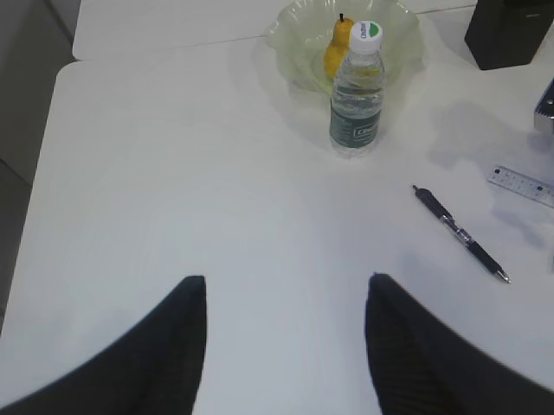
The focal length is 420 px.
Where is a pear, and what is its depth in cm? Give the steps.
Location: (338, 47)
Endpoints: (327, 76), (348, 18)
Span in pixels = √((348 − 327)² + (76 − 18)²) = 62 px
Actual span ≈ 8.2 cm
Depth = focal length × actual span ÷ span in pixels = 420 × 8.2 ÷ 62 = 55.5 cm
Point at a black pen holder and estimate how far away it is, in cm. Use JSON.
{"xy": [510, 34], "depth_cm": 56.5}
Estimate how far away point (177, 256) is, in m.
0.503
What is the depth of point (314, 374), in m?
0.424
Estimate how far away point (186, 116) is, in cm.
61.8
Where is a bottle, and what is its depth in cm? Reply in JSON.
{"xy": [357, 86], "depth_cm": 45.4}
